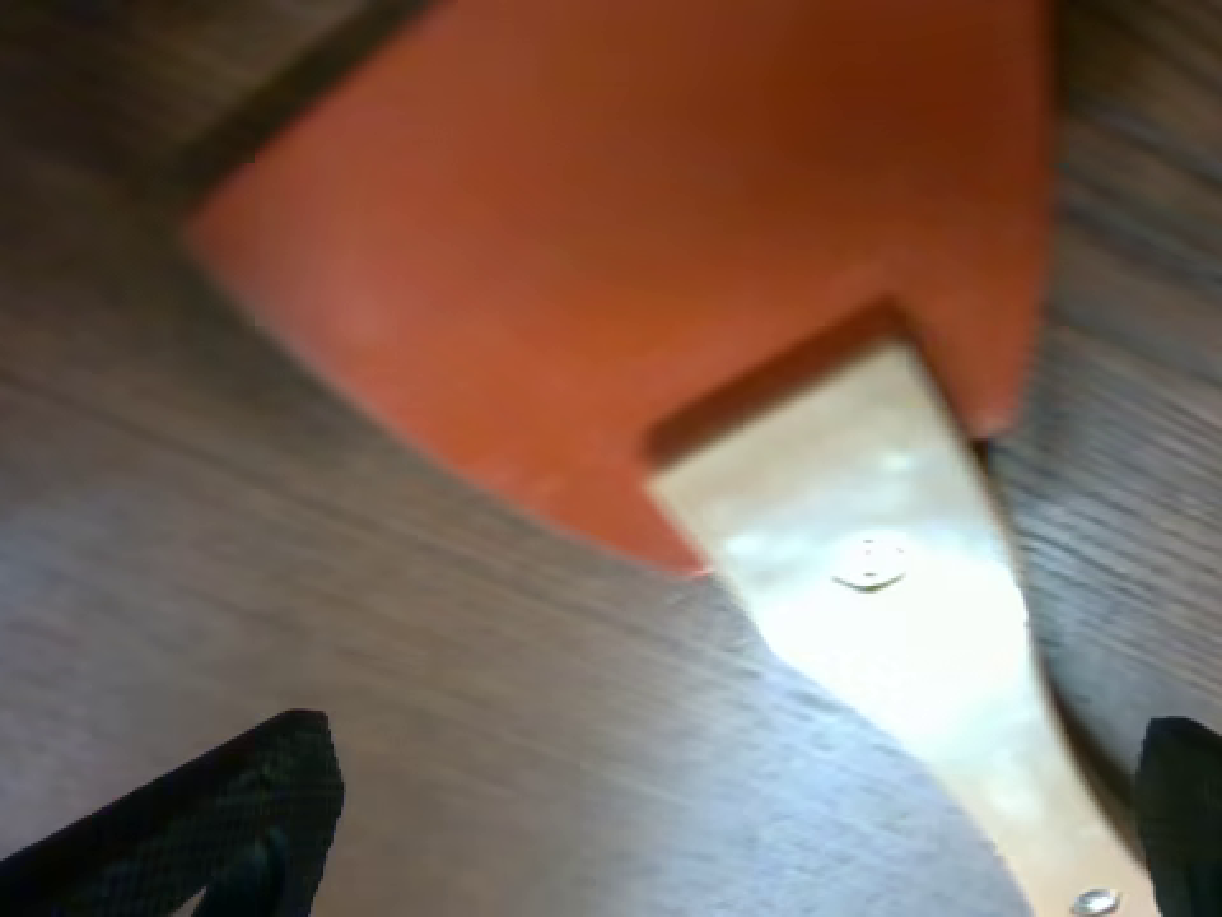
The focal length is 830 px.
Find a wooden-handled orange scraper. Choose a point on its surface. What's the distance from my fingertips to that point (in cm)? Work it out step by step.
Where the fingertips would meet: at (734, 759), depth: about 9.5 cm
Wooden-handled orange scraper: at (637, 233), depth: about 9.1 cm
Forward = object depth - fingertip depth = 9.1 - 9.5 = -0.4 cm
Right of the fingertips: about -1.1 cm
Down from the fingertips: about -5.9 cm
Distance = sqrt(forward^2 + right^2 + down^2) = sqrt((-0.4)^2 + (-1.1)^2 + (-5.9)^2) = 6.0 cm
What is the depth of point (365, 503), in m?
0.12
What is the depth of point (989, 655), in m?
0.11
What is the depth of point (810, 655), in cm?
10.9
